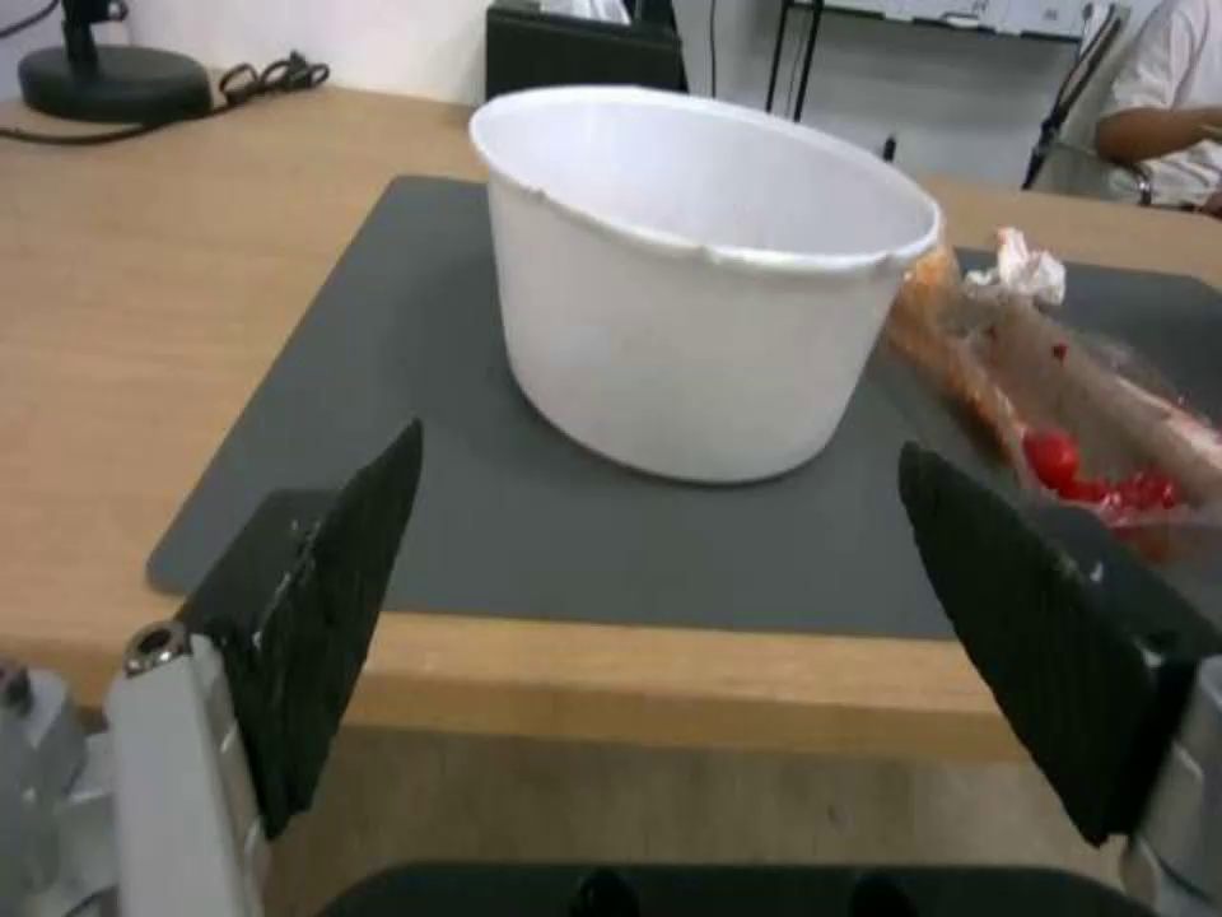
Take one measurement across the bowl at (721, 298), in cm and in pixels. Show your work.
Actual size ≈ 17.6 cm
Edge pixels: (490, 221), (873, 349)
Size in the image = √((873 − 490)² + (349 − 221)²) = 404 px
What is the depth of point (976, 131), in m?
2.918
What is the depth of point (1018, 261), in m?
0.480
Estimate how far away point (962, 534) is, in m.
0.104
